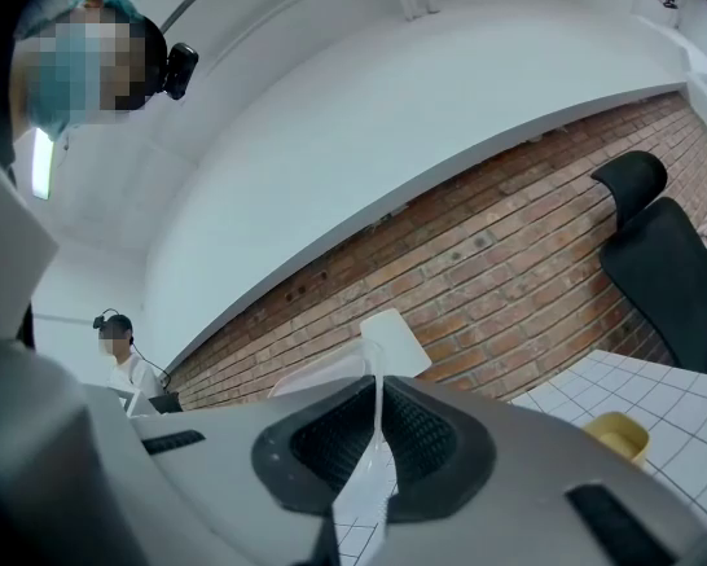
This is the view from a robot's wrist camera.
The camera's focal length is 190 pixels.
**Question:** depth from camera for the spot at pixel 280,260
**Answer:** ~69 cm

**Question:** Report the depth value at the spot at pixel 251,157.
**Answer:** ~94 cm

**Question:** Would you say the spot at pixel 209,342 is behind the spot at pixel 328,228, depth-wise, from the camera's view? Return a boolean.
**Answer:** True

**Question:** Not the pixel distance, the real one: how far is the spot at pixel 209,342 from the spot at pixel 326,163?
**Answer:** ~130 cm

